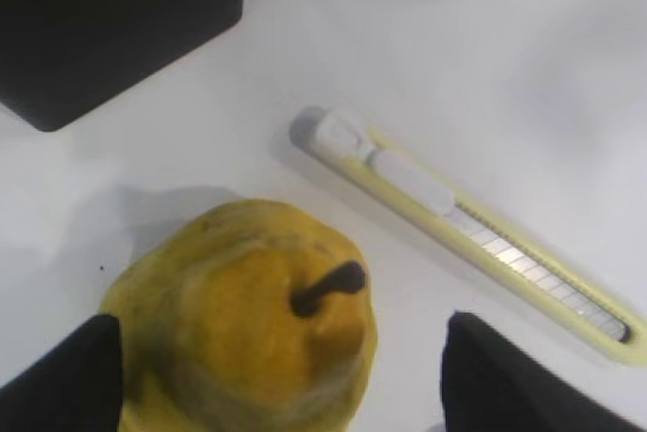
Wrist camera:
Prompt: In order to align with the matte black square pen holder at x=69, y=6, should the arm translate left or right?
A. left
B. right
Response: A.

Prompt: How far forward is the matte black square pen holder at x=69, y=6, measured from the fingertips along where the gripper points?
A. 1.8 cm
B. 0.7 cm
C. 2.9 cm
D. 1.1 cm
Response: C.

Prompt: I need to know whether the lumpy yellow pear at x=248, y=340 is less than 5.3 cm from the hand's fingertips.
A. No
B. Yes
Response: B.

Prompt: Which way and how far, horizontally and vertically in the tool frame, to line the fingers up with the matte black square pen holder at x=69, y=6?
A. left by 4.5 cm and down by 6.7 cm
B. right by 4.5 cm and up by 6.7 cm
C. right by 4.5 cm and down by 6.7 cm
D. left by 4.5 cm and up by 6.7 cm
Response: D.

